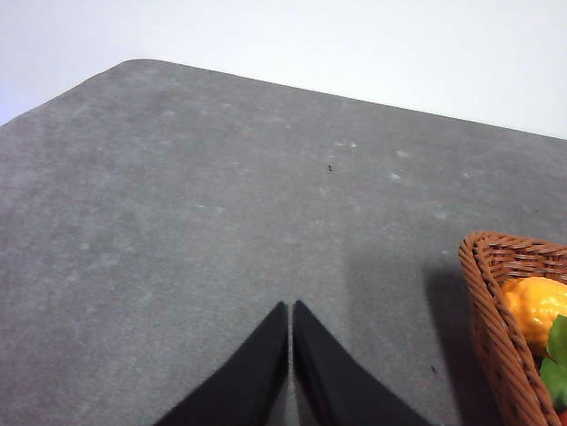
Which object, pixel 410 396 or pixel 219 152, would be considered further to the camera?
pixel 219 152

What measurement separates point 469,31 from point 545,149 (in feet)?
0.75

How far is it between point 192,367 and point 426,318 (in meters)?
0.17

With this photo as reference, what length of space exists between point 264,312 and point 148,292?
0.08 m

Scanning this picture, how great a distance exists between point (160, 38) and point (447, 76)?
1.619 feet

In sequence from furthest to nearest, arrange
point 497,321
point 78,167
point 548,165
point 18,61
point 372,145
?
point 18,61
point 548,165
point 372,145
point 78,167
point 497,321

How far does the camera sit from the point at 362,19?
66.7 cm

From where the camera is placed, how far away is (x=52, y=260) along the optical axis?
0.30 m

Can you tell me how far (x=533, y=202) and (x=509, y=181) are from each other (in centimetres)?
5.0

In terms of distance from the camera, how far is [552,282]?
256mm

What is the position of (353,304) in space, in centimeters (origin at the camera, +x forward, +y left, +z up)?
(30.6, -5.2, -6.8)

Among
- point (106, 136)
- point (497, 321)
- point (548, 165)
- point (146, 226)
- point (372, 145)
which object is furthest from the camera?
point (548, 165)

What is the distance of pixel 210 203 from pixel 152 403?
0.20m

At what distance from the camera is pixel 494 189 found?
510 mm

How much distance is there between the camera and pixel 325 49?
0.70m

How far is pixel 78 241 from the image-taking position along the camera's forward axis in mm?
317

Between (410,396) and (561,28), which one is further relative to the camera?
(561,28)

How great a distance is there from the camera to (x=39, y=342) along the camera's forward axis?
24.2 centimetres

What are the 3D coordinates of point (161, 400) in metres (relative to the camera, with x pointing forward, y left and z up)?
(0.224, 0.065, -0.100)

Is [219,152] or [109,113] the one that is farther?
[109,113]

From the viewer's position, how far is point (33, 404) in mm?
212

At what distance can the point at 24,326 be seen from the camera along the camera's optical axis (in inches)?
9.78

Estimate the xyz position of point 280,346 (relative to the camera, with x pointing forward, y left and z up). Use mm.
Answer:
(98, 1, -31)
